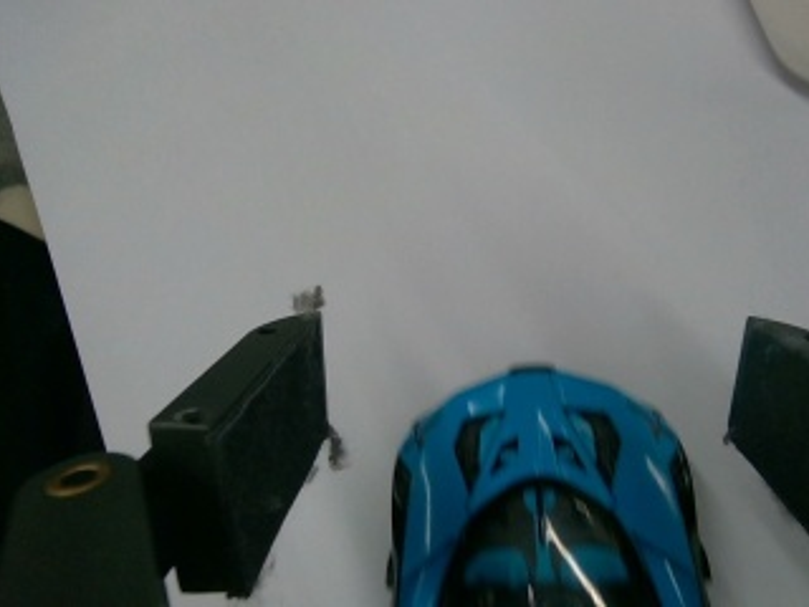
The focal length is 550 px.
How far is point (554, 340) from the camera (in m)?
0.16
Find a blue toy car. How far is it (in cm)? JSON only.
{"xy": [544, 494], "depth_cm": 11.8}
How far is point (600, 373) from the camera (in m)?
0.16
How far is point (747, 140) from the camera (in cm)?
19.1
